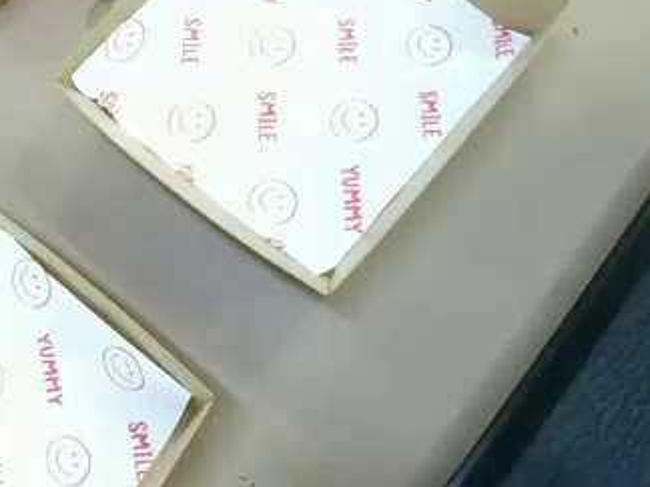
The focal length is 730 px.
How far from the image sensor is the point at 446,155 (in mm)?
252

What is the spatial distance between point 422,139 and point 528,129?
0.04 metres

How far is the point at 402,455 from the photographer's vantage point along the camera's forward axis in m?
0.24

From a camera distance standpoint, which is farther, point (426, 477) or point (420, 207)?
point (420, 207)

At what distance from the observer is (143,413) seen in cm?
24.7

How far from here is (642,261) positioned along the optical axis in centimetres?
24.6

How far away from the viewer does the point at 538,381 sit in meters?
0.23

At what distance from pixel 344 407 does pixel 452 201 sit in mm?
84

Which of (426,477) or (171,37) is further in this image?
(171,37)

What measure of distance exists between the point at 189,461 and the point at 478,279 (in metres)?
0.12

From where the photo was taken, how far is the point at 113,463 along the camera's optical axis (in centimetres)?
24.5

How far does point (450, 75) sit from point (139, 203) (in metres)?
0.13

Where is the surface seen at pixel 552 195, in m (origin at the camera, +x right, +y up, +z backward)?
(0.085, 0.019, -0.263)

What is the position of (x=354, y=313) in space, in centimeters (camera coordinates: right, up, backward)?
(1.0, -2.5, -25.5)

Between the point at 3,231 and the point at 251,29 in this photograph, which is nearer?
the point at 3,231

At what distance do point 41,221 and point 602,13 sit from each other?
0.24 meters

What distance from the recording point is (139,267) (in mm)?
262

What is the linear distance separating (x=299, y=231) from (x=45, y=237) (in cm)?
10.0

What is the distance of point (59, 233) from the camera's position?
267 mm

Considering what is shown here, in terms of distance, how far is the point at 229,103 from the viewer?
27.1 cm

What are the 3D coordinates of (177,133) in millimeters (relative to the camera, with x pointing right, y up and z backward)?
(-56, 41, -268)
